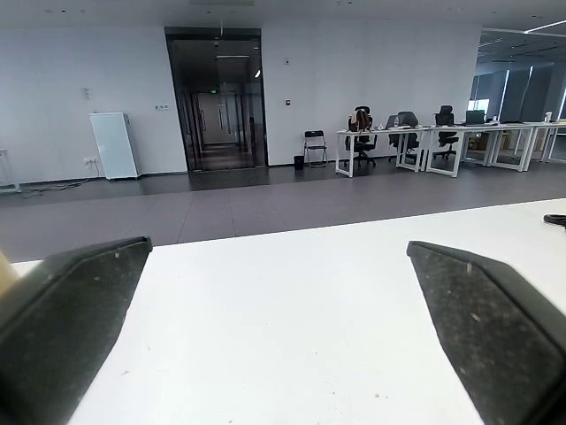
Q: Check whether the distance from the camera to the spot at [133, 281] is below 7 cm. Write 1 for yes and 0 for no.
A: 0
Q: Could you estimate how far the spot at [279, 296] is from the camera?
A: 27.7 cm.
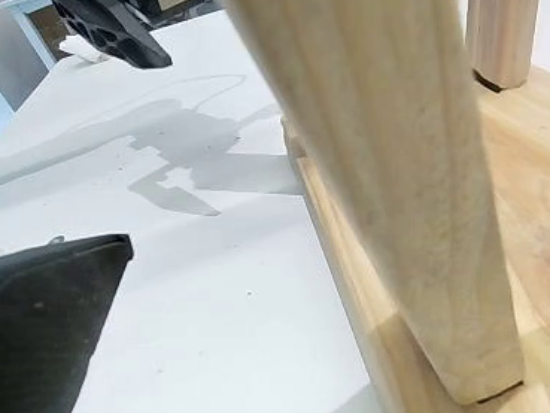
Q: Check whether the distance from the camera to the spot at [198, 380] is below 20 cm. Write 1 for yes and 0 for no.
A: 1
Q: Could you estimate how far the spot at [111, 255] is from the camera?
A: 9.8 cm.
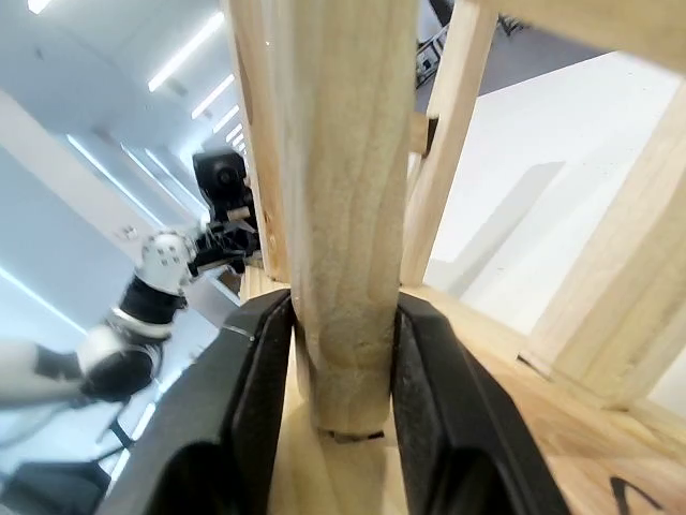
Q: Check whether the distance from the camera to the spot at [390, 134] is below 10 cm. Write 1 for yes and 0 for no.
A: 1
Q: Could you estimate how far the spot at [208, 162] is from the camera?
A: 28.2 cm.
